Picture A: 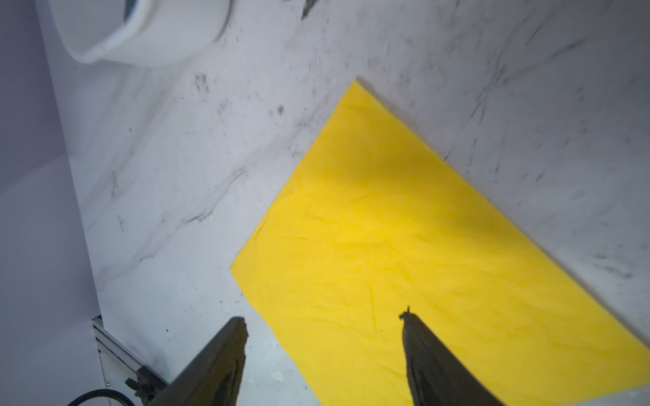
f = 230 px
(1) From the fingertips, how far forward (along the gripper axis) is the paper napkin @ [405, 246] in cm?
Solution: 5.5cm forward.
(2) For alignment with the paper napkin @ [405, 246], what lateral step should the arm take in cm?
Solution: Should be 5.5cm right.
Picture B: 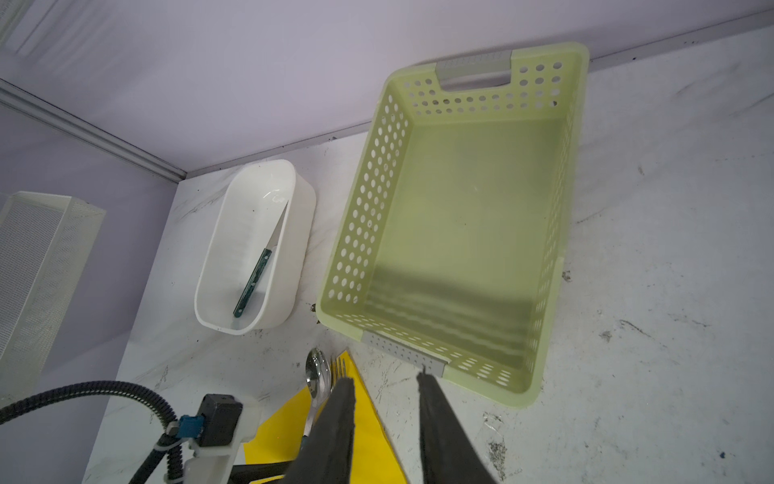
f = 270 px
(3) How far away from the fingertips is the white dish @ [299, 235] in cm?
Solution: Looks like 34.9cm.
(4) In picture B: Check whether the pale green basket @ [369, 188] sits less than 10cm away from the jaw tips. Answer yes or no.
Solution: No.
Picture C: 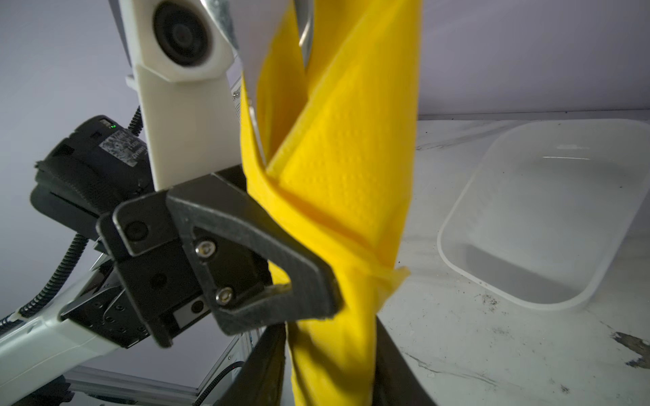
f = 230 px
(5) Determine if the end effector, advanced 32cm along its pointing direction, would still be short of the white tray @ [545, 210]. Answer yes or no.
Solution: No.
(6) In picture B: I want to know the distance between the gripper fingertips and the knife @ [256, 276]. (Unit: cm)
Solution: I'd put it at 40.9cm.
